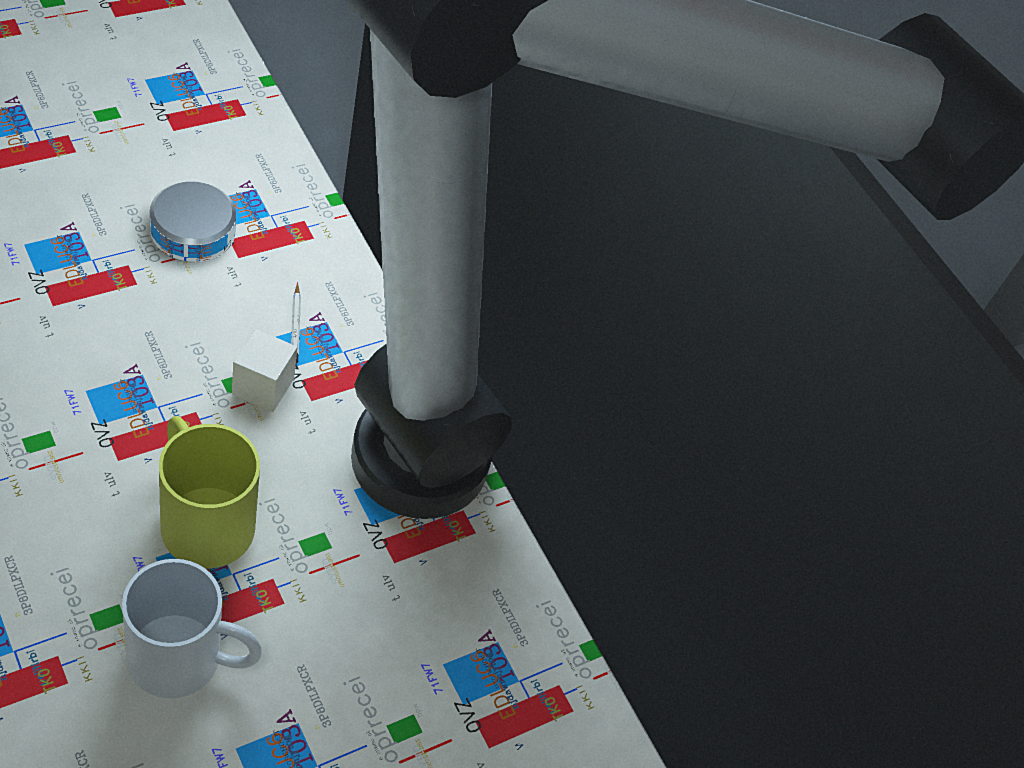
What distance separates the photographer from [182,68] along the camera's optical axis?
159.2 cm

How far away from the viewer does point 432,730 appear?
3.916 feet

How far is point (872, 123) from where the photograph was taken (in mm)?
947

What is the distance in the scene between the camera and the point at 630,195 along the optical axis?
164.9cm

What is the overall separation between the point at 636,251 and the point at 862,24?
1.77 metres

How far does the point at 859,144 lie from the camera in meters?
0.96

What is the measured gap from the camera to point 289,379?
53.41 inches

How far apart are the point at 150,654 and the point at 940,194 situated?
0.68 meters

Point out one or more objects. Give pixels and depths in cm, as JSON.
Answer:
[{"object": "can", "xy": [192, 221], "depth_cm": 142.0}, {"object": "pencil", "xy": [296, 320], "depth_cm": 140.7}]

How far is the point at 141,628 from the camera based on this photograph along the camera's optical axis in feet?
3.91

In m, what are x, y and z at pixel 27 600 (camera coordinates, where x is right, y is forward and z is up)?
(-0.406, 1.195, -0.181)

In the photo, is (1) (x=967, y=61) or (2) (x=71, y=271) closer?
(1) (x=967, y=61)

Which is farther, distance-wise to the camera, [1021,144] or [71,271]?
[71,271]

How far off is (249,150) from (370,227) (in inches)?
35.12

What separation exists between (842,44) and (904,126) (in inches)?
2.92

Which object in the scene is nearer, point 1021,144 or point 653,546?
point 1021,144

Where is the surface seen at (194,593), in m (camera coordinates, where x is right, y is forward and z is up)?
(-0.261, 1.169, -0.172)

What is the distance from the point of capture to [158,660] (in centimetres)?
111.1
